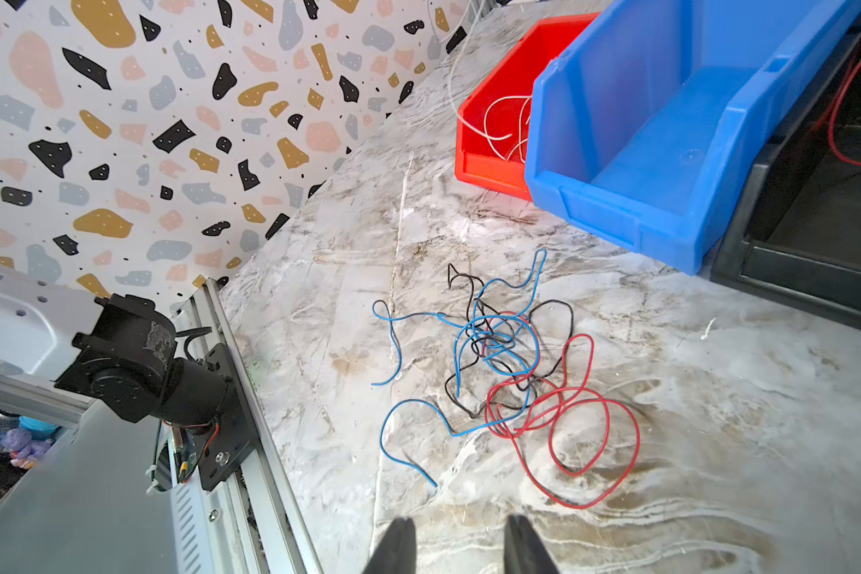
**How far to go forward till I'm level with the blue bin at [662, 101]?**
Around 35.4 centimetres.

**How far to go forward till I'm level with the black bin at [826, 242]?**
Around 17.5 centimetres.

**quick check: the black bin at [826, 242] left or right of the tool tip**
Right.

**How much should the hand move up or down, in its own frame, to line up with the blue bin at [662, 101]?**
11.1 centimetres up.

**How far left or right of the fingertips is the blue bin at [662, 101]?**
19.6 centimetres to the right.

